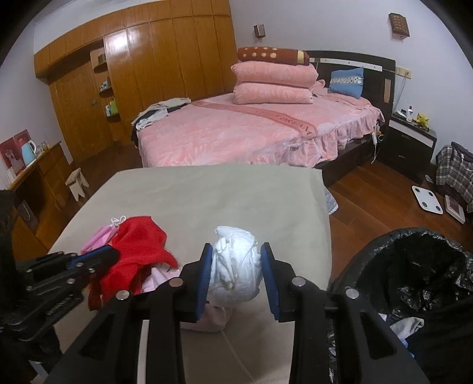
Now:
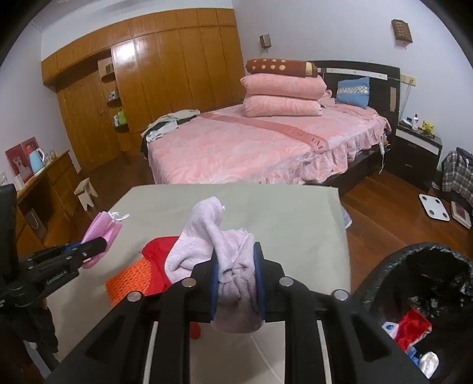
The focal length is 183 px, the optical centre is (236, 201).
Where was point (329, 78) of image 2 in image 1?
[322, 68]
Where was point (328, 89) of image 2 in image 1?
[321, 78]
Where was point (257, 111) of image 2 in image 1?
[247, 98]
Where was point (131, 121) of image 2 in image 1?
[123, 110]
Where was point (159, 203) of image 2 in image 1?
[140, 185]
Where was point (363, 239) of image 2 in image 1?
[353, 227]
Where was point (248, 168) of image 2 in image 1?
[232, 151]
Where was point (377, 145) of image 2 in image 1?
[370, 134]
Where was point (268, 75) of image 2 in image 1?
[259, 62]
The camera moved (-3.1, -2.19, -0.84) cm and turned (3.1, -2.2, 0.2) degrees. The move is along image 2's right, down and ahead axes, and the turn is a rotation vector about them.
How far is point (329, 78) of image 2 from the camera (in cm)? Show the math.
In image 1: (322, 68)
Lens distortion: too large to triangulate
Estimated depth ≈ 159.3 cm
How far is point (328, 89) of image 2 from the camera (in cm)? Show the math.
In image 1: (321, 78)
Lens distortion: too large to triangulate
Estimated depth ≈ 167.1 cm
